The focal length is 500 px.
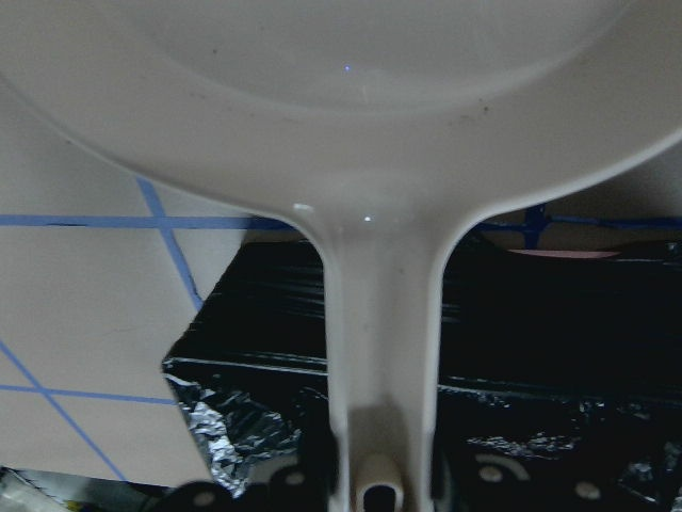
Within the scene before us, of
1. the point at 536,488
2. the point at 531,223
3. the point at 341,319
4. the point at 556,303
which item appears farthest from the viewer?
the point at 531,223

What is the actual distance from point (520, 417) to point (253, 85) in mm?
188

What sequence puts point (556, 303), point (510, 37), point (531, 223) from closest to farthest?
point (510, 37), point (556, 303), point (531, 223)

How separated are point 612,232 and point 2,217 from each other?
1.316ft

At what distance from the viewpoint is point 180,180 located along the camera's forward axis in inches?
5.45

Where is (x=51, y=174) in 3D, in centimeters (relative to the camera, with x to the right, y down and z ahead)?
(-18.7, -5.4, 31.7)

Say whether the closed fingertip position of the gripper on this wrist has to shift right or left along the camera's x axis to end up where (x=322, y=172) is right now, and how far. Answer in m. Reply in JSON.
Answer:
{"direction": "left", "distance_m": 0.019}

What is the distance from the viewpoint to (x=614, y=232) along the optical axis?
0.908 feet

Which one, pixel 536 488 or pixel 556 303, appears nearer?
pixel 536 488

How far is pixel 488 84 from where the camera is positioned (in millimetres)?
175

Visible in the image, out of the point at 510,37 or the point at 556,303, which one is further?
the point at 556,303

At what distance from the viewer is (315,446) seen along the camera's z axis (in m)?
0.130

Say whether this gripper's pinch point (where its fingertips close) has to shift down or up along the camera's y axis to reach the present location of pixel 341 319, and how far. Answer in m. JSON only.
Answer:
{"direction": "up", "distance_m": 0.039}

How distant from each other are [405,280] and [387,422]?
1.83 inches

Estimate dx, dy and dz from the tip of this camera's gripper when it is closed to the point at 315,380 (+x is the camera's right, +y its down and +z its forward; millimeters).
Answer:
(-25, 3, 86)

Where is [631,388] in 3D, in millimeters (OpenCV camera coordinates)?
(125, 57, 213)

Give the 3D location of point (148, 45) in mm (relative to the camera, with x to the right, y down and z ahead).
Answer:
(-67, -73, 170)

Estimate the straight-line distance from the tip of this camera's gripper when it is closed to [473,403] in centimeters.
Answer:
8.7

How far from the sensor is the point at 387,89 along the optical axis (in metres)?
0.180

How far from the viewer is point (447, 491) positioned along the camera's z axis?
126mm

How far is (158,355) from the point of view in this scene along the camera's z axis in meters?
0.442

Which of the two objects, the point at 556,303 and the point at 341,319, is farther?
the point at 556,303

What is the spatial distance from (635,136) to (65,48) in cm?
16.4

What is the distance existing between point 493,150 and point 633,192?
149 millimetres

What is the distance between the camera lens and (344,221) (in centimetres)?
14.6

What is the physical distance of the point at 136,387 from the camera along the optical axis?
489 millimetres

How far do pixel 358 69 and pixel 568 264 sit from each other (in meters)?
0.166
